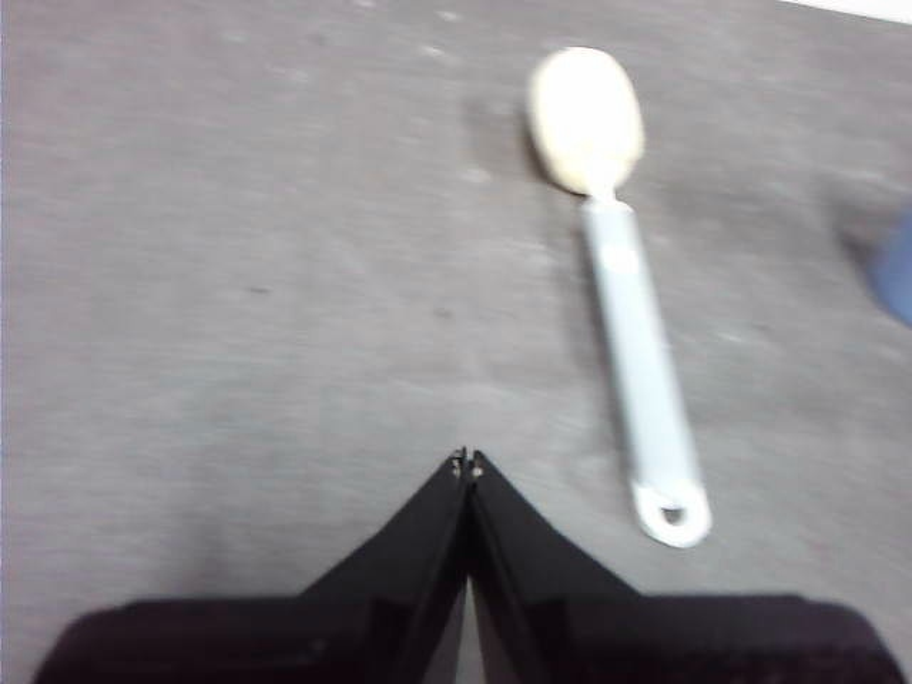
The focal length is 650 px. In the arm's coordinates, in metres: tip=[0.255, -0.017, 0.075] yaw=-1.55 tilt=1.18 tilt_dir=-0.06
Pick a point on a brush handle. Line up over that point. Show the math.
Brush handle: pixel (666, 483)
Where the gripper would land: (421, 614)
Offset right in the picture: about 0.075 m
Offset up in the picture: about 0.041 m
Picture right, in the arm's axes = (cos(yaw), sin(yaw)) = (cos(-1.55), sin(-1.55)) = (0.021, -1.000)
Picture up, in the arm's axes = (-sin(yaw), cos(yaw)) = (1.000, 0.021)
Move = offset right * picture right + offset up * picture up = 0.075 * (0.021, -1.000) + 0.041 * (1.000, 0.021) = (0.043, -0.074) m
Target = tip + move = (0.255, -0.017) + (0.043, -0.074) = (0.298, -0.091) m
Distance to move = sqrt(0.043^2 + (-0.074)^2) = 0.086 m
Lined up already (within 0.02 m)? 0.086 >= 0.02, so no
